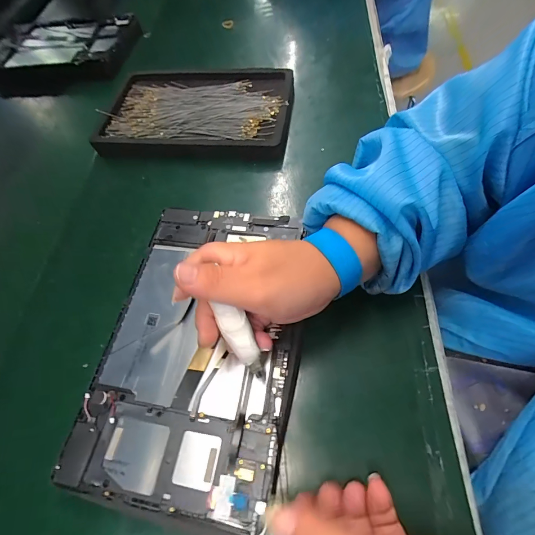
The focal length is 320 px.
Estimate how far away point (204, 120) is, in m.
0.409
